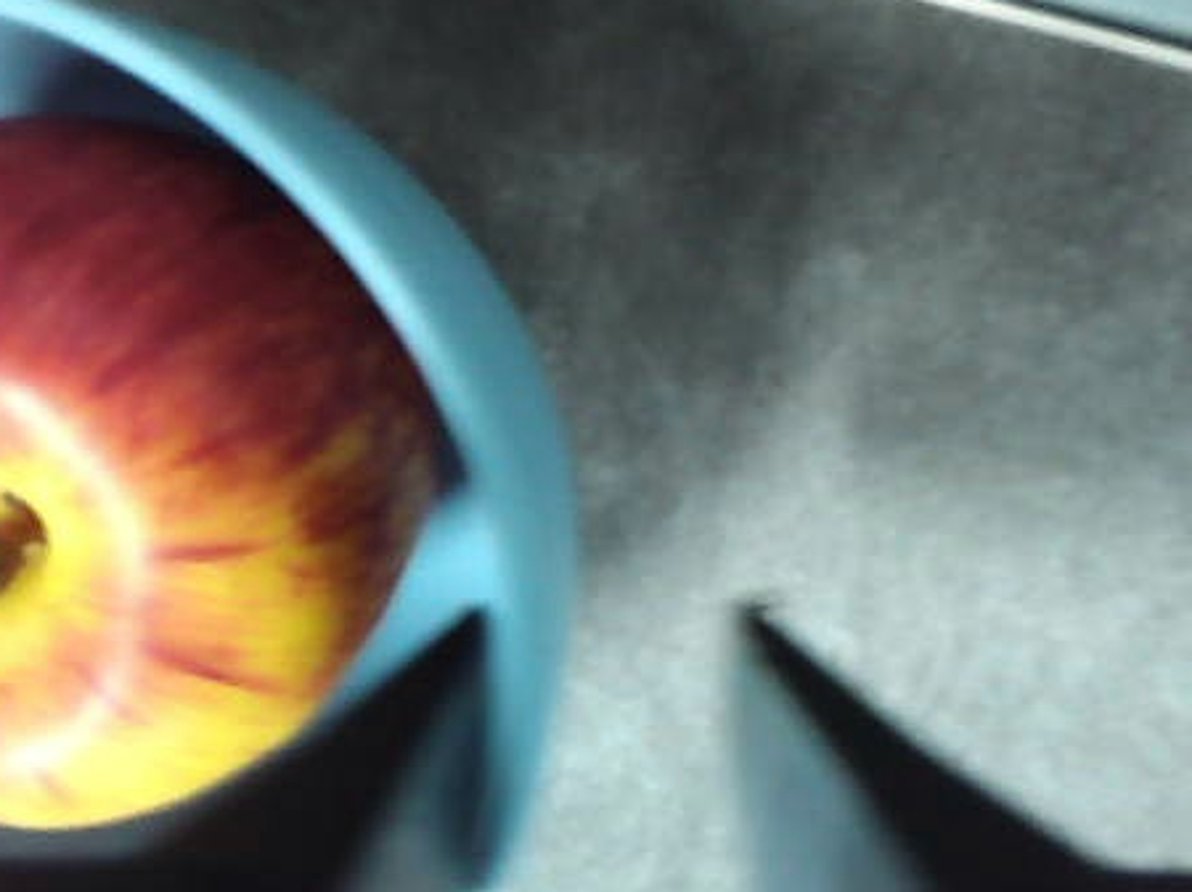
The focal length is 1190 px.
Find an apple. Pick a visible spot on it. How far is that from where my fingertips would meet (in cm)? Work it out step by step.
Where the fingertips would meet: at (618, 633), depth ~ 13.4 cm
Apple: at (96, 432), depth ~ 10.9 cm
Forward = object depth - fingertip depth = 10.9 - 13.4 = -2.5 cm
Right of the fingertips ~ -4.7 cm
Down from the fingertips ~ -2.3 cm
Straight-line distance = sqrt(forward**2 + right**2 + down**2) = sqrt((-2.5)**2 + (-4.7)**2 + (-2.3)**2) = 5.8 cm
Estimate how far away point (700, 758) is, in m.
0.094
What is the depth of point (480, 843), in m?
0.082
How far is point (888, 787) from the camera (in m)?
0.089
